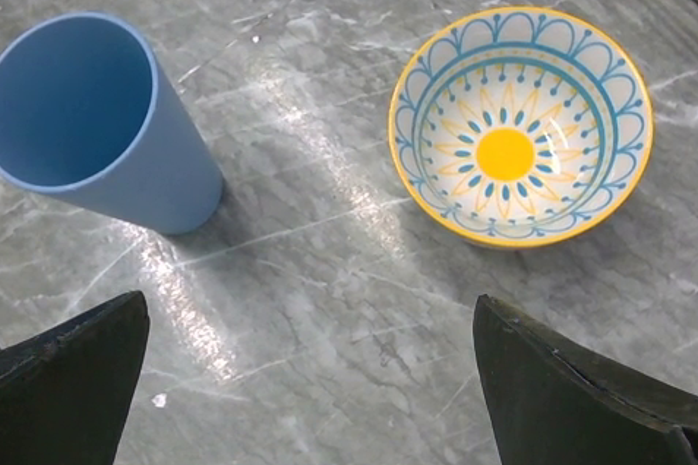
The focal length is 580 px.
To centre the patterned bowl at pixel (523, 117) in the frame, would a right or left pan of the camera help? right
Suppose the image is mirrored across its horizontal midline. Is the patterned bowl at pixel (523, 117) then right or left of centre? right
